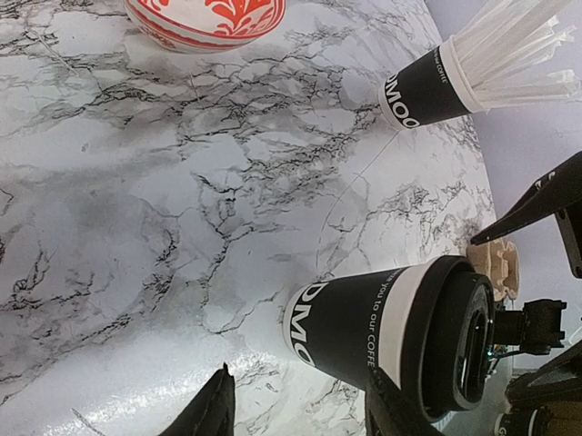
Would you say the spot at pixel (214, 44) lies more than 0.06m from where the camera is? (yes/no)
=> Yes.
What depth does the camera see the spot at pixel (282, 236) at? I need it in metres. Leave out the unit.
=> 0.220
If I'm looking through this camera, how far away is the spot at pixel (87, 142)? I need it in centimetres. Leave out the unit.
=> 14.6
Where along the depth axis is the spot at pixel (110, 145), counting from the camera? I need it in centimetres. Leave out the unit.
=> 15.4
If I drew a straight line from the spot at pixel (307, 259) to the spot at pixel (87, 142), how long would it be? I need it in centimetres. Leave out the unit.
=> 17.2
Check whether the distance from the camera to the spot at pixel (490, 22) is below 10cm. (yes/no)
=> No.
